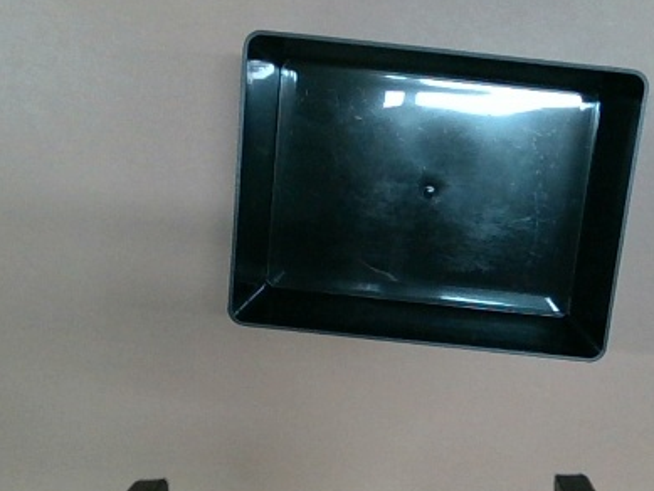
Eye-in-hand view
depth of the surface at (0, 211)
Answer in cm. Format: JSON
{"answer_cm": 68.3}

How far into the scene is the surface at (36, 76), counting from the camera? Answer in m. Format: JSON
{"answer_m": 0.655}

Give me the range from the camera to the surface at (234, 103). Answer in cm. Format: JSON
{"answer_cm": 63.4}

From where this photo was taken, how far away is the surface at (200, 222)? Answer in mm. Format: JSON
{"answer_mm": 658}

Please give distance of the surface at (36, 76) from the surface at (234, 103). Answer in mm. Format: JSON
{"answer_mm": 192}

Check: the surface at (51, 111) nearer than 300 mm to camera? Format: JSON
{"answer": false}

